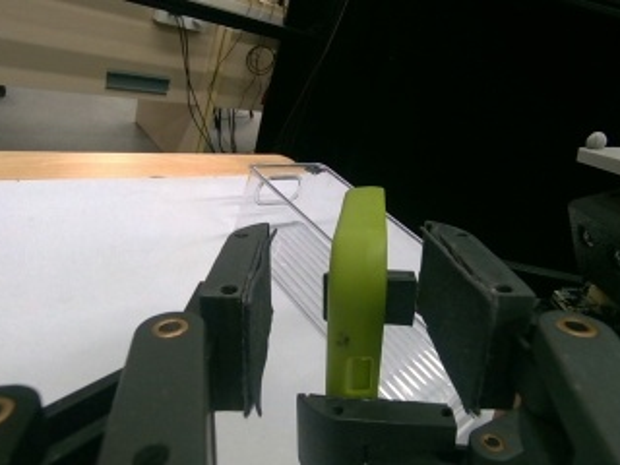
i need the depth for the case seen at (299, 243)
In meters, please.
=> Roughly 0.361 meters from the viewpoint.
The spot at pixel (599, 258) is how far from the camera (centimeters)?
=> Maybe 14.0 centimeters.
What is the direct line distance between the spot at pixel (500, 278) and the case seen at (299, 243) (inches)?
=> It's about 11.2 inches.
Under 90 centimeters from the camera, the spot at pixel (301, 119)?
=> no
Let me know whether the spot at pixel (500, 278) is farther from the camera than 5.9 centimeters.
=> yes
